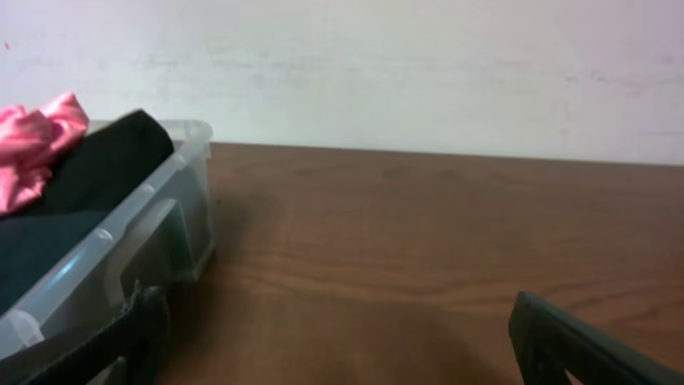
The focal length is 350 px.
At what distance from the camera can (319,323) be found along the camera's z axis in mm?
303

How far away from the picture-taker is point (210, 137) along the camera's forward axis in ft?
1.105

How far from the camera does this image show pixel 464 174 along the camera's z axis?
0.538m

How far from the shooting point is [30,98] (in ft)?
2.172

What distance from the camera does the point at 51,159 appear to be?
28.3cm

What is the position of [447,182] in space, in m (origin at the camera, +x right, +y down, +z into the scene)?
(0.162, -0.013, 0.518)

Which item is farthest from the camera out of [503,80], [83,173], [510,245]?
[503,80]

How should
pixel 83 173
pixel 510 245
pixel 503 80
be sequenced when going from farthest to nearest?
1. pixel 503 80
2. pixel 510 245
3. pixel 83 173

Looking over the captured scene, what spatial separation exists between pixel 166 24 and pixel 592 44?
65.4 cm

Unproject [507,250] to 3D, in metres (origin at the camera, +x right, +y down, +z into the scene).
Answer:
(0.185, 0.066, 0.379)

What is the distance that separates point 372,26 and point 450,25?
0.114m

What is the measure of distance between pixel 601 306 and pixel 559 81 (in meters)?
0.365

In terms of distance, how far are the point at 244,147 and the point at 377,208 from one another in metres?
0.315

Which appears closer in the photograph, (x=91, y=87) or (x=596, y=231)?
(x=596, y=231)

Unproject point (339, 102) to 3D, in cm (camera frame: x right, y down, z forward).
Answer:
(0.1, -14.8, 57.8)

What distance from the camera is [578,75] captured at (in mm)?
523

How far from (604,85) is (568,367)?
610 mm

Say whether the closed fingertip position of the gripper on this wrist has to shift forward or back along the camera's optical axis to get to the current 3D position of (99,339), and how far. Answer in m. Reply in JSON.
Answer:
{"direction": "back", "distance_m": 0.026}

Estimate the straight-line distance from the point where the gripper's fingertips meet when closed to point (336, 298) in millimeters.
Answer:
242

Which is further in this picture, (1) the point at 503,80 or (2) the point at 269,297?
(1) the point at 503,80

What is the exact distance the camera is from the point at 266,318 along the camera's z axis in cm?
30.9

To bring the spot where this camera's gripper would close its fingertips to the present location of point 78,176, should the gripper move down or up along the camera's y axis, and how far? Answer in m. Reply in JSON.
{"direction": "up", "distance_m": 0.046}

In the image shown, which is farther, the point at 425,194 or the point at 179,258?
the point at 425,194

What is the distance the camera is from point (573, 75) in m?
0.523

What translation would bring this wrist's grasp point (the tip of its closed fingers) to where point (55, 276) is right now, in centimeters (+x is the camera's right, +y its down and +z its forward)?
(-13.7, 0.6, 7.1)

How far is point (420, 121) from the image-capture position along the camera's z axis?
0.580 m

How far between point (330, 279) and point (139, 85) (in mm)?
517
